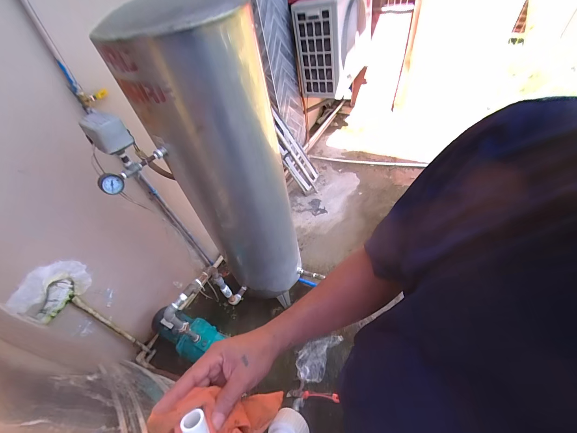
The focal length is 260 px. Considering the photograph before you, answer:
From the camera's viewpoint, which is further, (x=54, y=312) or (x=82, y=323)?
(x=82, y=323)

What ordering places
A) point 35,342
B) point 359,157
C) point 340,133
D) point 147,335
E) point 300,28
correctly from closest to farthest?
point 35,342 → point 147,335 → point 300,28 → point 359,157 → point 340,133

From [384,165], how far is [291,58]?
113.1cm

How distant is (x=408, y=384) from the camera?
0.30m

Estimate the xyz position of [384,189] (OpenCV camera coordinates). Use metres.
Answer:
(0.747, -0.214, 2.036)

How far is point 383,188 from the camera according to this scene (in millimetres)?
2047

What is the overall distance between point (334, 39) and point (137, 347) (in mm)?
2474

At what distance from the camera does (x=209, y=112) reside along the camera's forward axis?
664 mm

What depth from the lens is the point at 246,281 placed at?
1.27 m

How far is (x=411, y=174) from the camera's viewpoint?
2171 millimetres

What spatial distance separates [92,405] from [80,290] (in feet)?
2.68

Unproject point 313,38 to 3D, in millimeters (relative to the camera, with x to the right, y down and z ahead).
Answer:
(198, -1386, 2033)

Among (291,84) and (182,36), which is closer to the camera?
(182,36)

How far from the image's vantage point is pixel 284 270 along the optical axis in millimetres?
1242

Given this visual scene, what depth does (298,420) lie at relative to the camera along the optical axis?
13.89 inches

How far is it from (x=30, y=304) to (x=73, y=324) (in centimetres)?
21.5

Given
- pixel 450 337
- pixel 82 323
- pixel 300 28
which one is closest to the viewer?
pixel 450 337

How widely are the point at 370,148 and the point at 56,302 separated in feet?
8.48

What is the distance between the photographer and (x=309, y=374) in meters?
1.26

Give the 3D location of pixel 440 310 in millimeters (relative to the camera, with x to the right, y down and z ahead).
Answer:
(147, 90, 251)

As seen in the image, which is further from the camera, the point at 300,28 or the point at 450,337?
the point at 300,28

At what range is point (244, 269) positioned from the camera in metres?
1.21

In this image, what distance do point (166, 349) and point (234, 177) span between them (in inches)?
45.90
